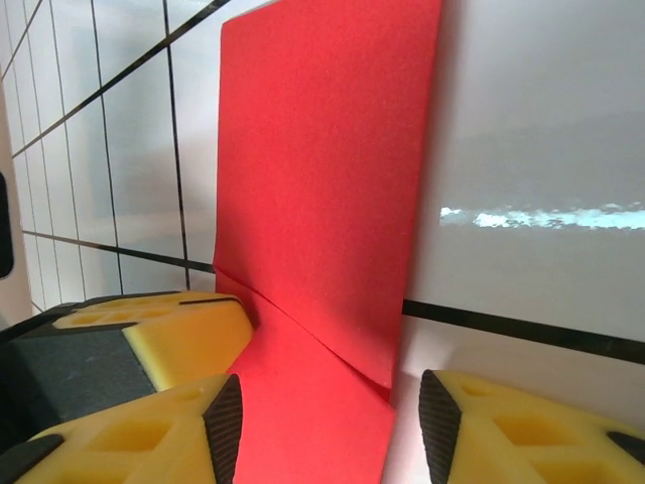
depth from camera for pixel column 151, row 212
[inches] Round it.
Approx. 8 inches

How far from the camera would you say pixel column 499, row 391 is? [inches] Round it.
Approx. 3 inches

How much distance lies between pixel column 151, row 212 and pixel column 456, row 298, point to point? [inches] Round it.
Approx. 7 inches

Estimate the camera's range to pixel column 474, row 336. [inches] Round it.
Approx. 3 inches

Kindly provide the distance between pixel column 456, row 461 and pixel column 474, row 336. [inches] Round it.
Approx. 1 inch

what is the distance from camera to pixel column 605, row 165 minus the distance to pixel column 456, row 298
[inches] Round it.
Approx. -1 inch

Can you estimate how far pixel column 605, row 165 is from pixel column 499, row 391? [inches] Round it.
Approx. 2 inches

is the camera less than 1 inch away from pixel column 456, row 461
No

